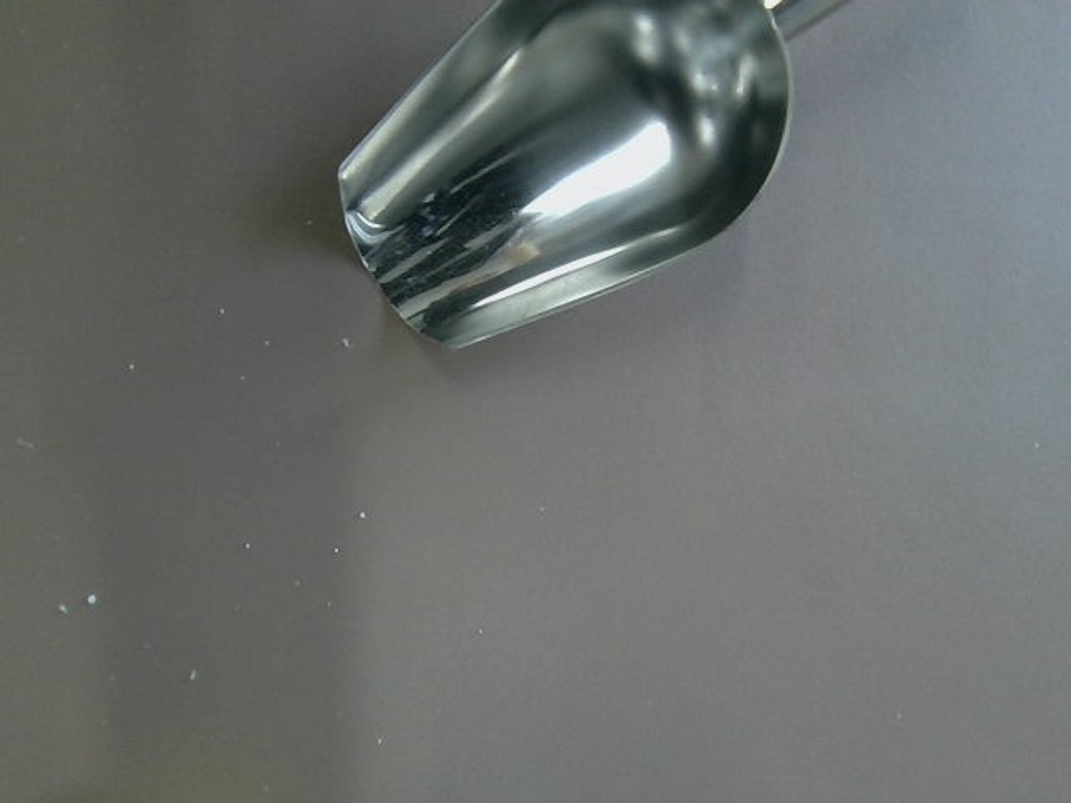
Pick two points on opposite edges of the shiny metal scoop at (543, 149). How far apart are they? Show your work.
True size: about 14.5 cm
Endpoints: (348, 228), (783, 54)
Apparent size = sqrt((783 - 348)^2 + (228 - 54)^2) = 469 px
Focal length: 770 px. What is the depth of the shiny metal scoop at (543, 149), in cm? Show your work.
Depth = focal length * true size / apparent size = 770 * 14.5 / 469 = 23.8 cm
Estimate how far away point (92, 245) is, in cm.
26.7
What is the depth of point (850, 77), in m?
0.27
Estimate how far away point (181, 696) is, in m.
0.28
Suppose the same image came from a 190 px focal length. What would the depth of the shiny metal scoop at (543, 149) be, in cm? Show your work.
Depth = focal length * true size / apparent size = 190 * 14.5 / 469 = 5.9 cm
